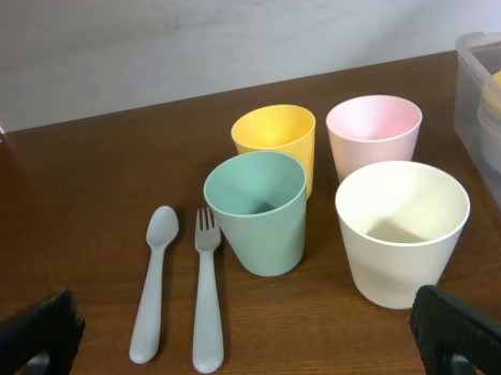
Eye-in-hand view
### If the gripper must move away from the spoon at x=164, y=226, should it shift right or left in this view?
Right

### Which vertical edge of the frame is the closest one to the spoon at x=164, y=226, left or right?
Left

